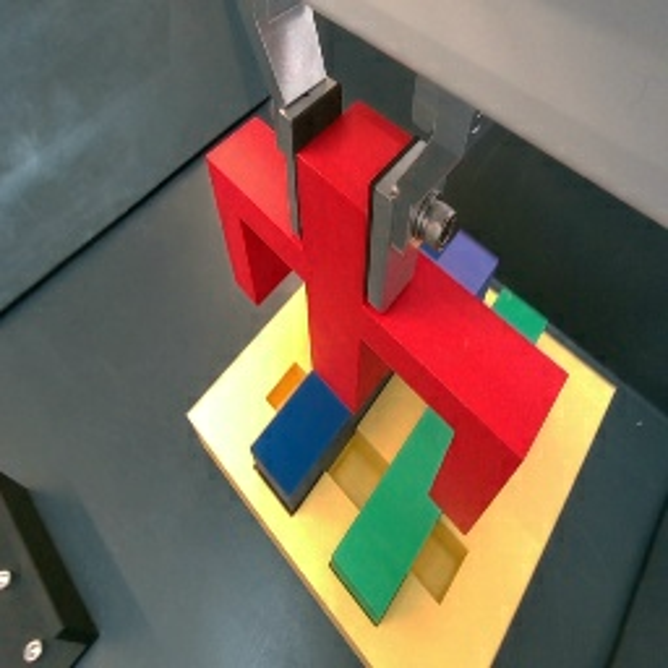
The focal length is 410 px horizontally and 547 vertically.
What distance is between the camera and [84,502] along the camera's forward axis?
1.087 feet

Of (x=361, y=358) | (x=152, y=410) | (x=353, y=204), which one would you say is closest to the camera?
(x=353, y=204)

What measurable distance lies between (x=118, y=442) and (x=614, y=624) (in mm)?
403

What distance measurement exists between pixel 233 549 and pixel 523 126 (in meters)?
0.308

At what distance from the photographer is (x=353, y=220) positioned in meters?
0.125

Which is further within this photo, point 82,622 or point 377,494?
point 82,622

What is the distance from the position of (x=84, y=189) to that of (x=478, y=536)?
0.456 meters

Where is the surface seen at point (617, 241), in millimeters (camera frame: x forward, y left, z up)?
(323, -233, 55)

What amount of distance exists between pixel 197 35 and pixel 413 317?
485mm

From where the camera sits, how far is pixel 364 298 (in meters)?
0.143

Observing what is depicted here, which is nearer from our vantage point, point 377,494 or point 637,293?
point 377,494

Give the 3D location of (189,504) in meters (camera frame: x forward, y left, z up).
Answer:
(0.330, 0.112, -0.105)

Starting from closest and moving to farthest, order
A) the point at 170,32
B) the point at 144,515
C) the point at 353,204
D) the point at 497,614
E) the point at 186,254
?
the point at 353,204, the point at 497,614, the point at 144,515, the point at 186,254, the point at 170,32

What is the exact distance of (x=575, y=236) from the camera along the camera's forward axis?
0.347 metres

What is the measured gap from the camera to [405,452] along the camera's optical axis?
0.855 feet

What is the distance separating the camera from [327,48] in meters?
0.447

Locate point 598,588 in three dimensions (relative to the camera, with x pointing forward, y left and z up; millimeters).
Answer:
(301, -203, -143)

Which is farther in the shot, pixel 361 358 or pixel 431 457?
pixel 431 457

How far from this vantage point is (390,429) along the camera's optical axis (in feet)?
0.974

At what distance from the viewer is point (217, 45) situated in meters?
0.509

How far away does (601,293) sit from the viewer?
0.351 m

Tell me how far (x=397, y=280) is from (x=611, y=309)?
309mm

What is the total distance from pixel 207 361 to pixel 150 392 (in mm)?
55
